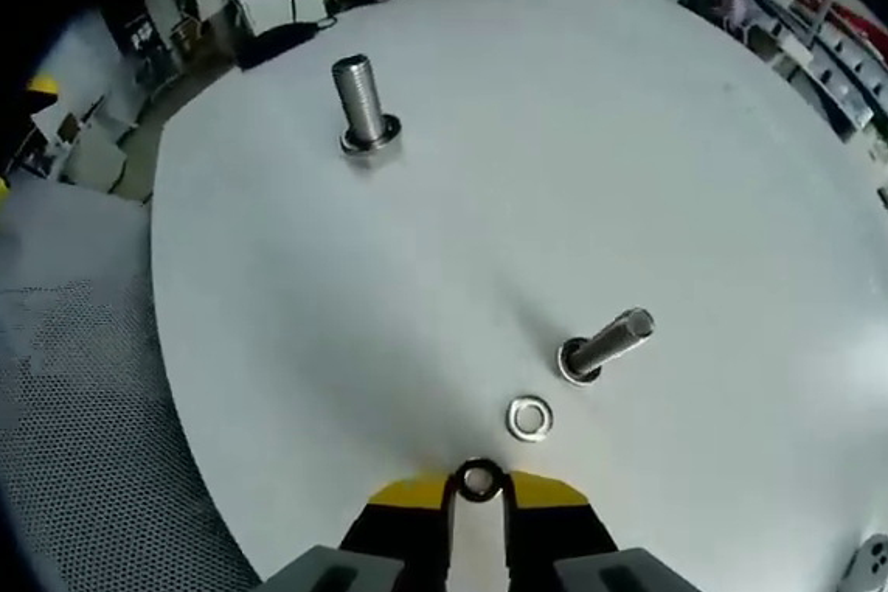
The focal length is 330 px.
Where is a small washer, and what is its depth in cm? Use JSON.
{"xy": [525, 403], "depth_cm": 12.8}
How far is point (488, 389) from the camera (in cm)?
13.1
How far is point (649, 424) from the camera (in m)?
0.124
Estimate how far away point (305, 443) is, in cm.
12.4
